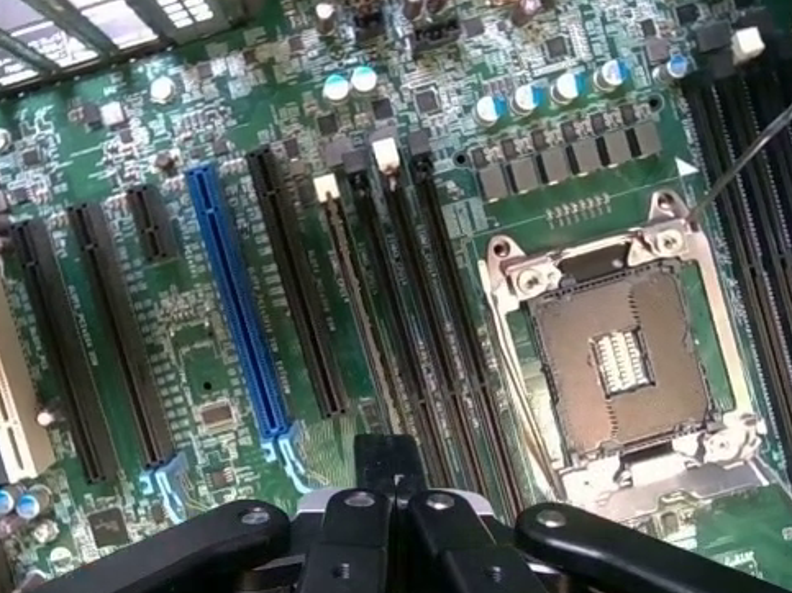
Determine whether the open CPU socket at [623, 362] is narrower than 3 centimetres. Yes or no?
no
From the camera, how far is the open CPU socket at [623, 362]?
214 millimetres
